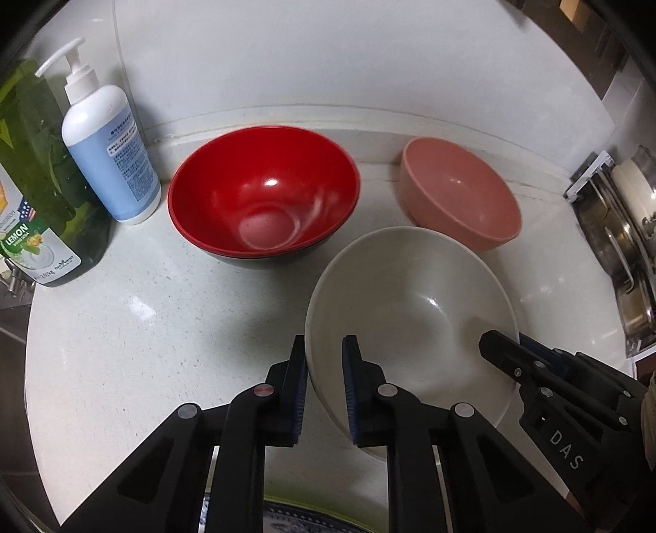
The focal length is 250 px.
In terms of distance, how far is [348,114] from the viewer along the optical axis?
20.5 cm

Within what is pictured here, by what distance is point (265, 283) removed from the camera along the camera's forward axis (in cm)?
17.6

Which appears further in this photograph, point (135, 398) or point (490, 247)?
point (490, 247)

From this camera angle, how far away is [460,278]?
144mm

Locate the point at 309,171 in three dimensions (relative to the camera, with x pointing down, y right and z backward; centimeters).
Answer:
(-7.9, -1.1, -17.6)

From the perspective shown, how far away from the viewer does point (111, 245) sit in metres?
0.17

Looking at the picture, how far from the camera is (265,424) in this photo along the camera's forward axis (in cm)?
6.6

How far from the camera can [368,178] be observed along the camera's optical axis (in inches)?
9.39

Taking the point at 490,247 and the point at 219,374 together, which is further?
the point at 490,247

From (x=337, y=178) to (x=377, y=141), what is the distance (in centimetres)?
10.8

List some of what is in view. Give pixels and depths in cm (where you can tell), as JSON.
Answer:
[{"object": "rack", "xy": [623, 246]}, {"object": "blue-patterned plate", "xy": [312, 517]}, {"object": "pink bowl", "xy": [463, 197], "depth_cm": 22.5}, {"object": "white bowl", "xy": [414, 312], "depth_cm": 16.4}, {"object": "green dish soap bottle", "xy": [37, 205]}]

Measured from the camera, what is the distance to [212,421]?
0.216 ft

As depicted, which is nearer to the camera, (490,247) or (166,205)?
(490,247)

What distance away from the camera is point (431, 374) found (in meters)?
0.15

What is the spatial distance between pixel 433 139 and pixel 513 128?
0.16 meters

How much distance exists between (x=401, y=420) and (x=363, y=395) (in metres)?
0.02

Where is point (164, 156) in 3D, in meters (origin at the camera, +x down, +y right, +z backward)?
(-0.116, -0.154, -0.185)

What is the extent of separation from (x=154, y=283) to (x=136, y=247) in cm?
4.7
